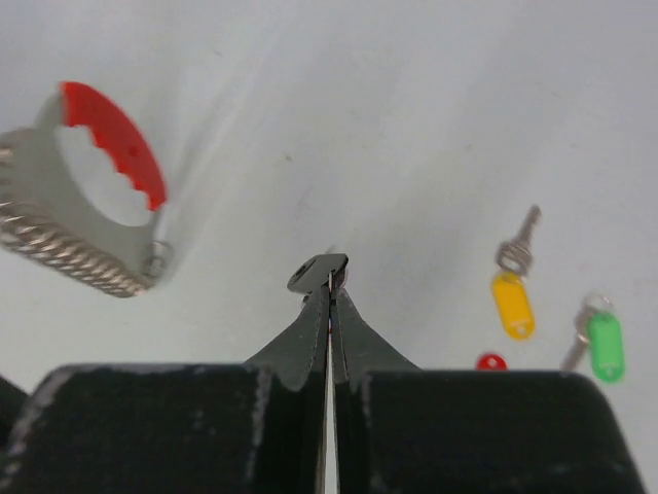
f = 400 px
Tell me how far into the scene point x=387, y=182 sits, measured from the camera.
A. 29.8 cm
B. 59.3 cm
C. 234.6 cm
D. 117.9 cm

A.

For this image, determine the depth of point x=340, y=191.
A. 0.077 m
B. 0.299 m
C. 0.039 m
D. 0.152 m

B.

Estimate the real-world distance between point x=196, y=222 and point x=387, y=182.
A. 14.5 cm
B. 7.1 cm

A.

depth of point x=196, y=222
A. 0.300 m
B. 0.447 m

A.

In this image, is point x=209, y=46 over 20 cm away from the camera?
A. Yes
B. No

A.

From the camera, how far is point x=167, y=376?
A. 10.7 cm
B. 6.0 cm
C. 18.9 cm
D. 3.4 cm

D.

